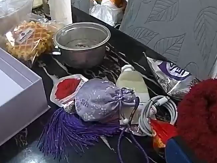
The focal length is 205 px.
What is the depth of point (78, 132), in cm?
25.8
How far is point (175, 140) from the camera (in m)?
0.097
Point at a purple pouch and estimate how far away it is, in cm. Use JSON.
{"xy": [103, 100], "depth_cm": 25.1}
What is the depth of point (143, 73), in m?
0.345
